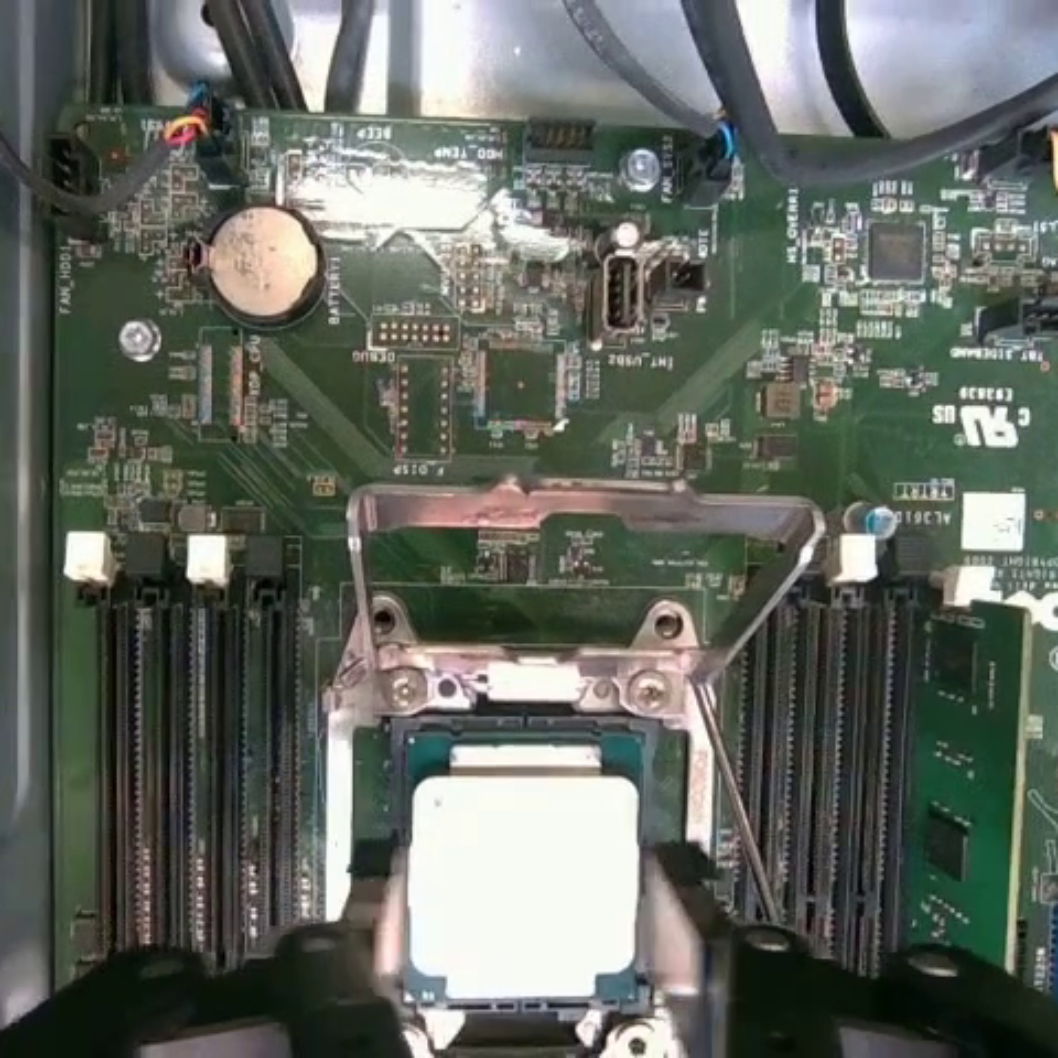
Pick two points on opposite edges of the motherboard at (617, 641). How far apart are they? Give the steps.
Actual span: about 17.0 cm
Endpoints: (604, 1003), (637, 129)
Span in the image = sqrt((637 - 604)^2 + (1003 - 129)^2) = 875 px
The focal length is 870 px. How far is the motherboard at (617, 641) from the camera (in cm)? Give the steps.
Distance = focal length * actual span / span in the image = 870 * 17.0 / 875 = 16.9 cm
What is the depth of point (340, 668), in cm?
16.9
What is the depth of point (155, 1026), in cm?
9.2
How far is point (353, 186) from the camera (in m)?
0.166
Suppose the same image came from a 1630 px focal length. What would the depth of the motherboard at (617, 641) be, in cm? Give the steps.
Distance = focal length * actual span / span in the image = 1630 * 17.0 / 875 = 31.7 cm
